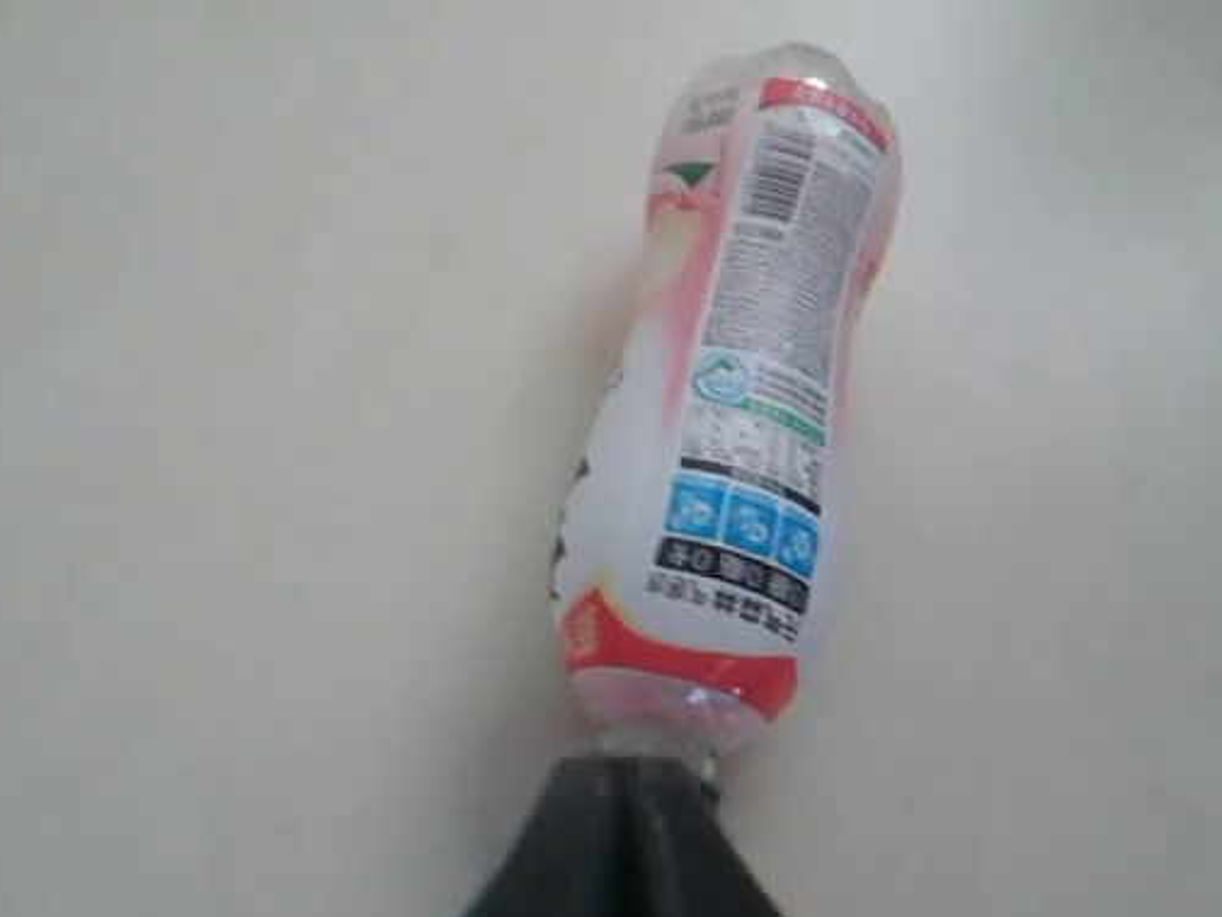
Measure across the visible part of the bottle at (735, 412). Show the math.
Actual span ≈ 5.3 cm
Endpoints: (610, 388), (833, 431)
Apparent span = sqrt((833 - 610)^2 + (431 - 388)^2) = 227 px
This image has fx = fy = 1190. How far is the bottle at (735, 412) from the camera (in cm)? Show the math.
Depth = focal length * actual span / apparent span = 1190 * 5.3 / 227 = 27.8 cm
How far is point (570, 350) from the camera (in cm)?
33.6
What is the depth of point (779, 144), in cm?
29.0
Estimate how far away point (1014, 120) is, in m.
0.387
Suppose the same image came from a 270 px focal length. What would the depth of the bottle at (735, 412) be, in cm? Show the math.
Depth = focal length * actual span / apparent span = 270 * 5.3 / 227 = 6.3 cm
